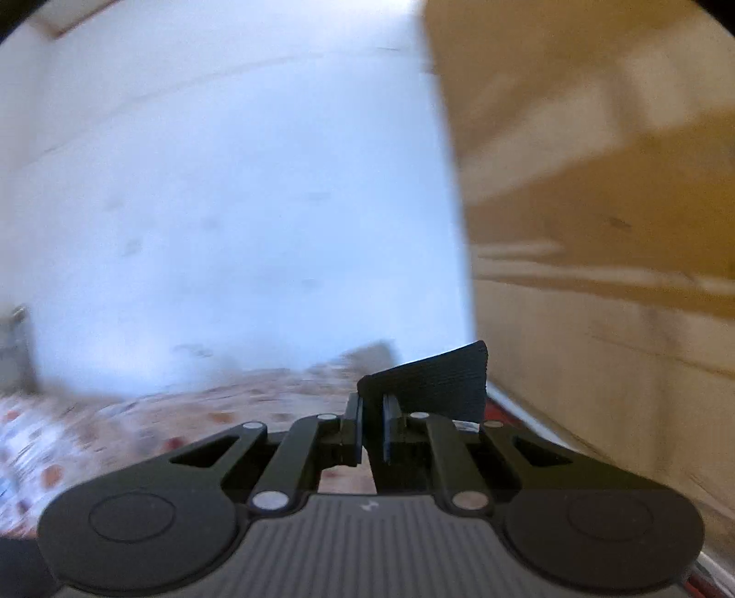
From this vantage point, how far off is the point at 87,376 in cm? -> 120.3 cm
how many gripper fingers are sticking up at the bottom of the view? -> two fingers
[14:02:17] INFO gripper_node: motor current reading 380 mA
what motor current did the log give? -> the log gave a motor current of 380 mA.
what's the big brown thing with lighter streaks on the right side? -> a wooden panel
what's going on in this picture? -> a black gripper is holding a piece of dark fabric in a room with a pale wall, a patterned cloth and a big wooden surface on the right.
